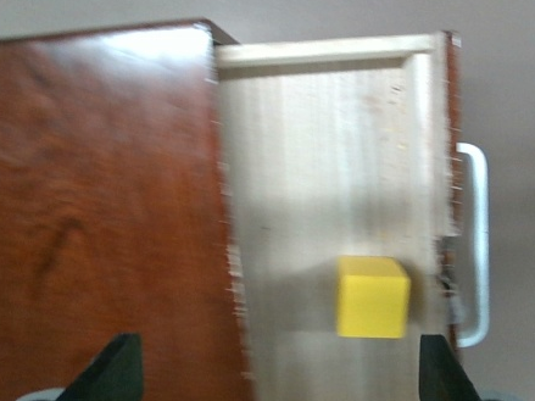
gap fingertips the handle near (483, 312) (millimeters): 267
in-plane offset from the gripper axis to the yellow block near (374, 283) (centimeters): 6 right, then 4 down
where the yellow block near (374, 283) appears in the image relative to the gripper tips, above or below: above
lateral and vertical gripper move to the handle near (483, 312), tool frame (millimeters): 148 right, then 70 down
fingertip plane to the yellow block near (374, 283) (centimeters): 18
